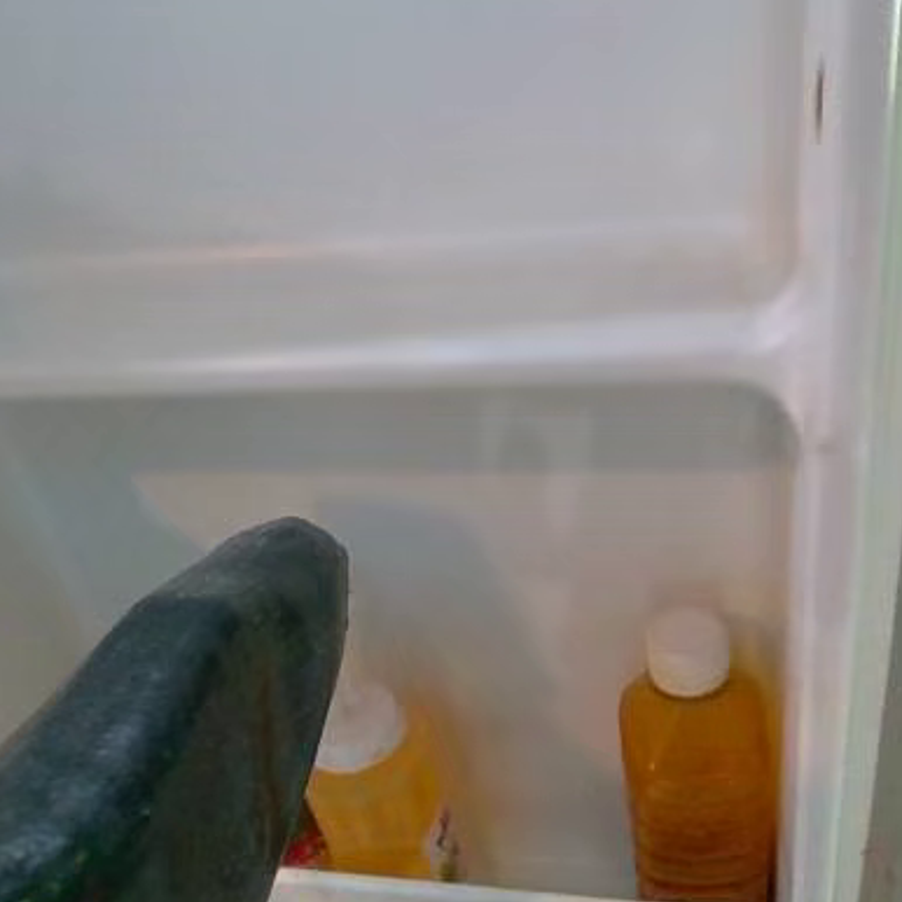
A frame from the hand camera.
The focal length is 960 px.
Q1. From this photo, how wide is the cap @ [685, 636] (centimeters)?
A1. 2.8

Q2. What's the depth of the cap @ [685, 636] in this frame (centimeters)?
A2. 33.7

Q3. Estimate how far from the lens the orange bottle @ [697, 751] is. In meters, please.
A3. 0.346

